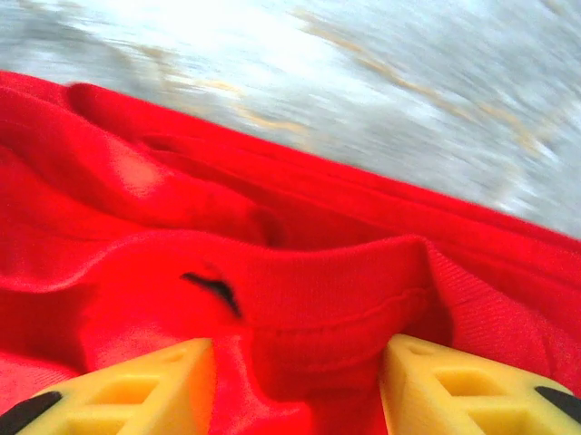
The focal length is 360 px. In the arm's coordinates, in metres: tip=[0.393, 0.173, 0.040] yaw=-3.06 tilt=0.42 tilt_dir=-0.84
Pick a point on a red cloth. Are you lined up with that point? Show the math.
Red cloth: at (128, 194)
Where the gripper would land: (295, 351)
Gap right in the picture ≈ -0.052 m
Gap up in the picture ≈ 0.042 m
Picture right, in the arm's axes = (cos(yaw), sin(yaw)) = (cos(-3.06), sin(-3.06)) = (-0.997, -0.082)
Picture up, in the arm's axes = (-sin(yaw), cos(yaw)) = (0.082, -0.997)
Move = gap right × picture right + gap up × picture up = -0.052 × (-0.997, -0.082) + 0.042 × (0.082, -0.997) = (0.055, -0.038) m
Target = tip + move = (0.393, 0.173) + (0.055, -0.038) = (0.448, 0.135) m
Distance to move = √(0.055² + (-0.038)²) = 0.067 m
Lined up (within 0.02 m)? 0.067 ≥ 0.02, so no
